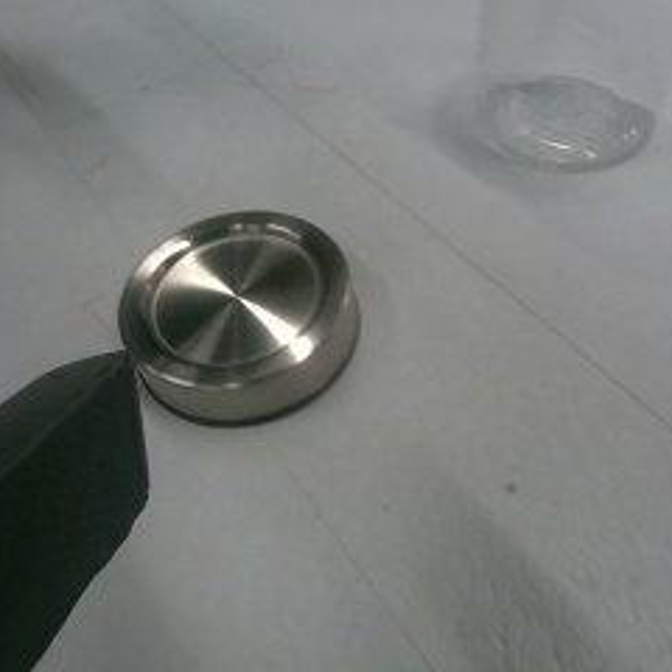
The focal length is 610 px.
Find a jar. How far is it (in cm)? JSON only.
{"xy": [572, 96], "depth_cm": 26.9}
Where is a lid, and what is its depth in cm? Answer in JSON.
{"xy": [242, 315], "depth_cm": 18.3}
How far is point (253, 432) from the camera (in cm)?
18.0
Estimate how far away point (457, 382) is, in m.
0.186
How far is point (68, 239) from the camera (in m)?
0.233
